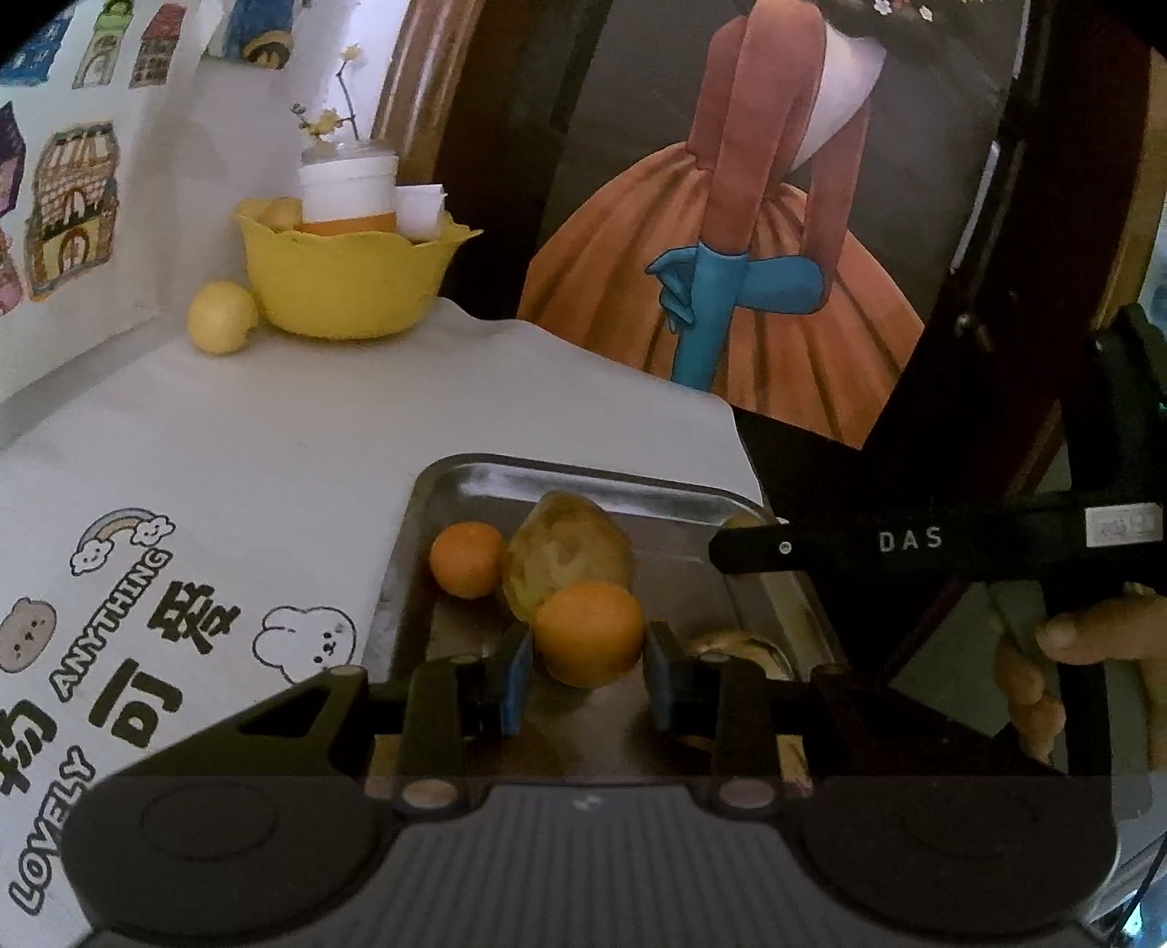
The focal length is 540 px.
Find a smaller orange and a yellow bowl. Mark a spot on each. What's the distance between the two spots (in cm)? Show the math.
Smaller orange: at (467, 551), depth ≈ 21.5 cm
Yellow bowl: at (370, 284), depth ≈ 35.2 cm
Difference across the image ≈ 21.2 cm
Depth difference = 35.2 - 21.5 = 13.7 cm
Distance = √(difference across the image² + depth difference²) = √(21.2² + 13.7²) = 25.2 cm
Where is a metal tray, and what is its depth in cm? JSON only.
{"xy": [581, 735], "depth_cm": 18.6}
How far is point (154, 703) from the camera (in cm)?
13.3
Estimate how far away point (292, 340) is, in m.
0.379
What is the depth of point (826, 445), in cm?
82.9
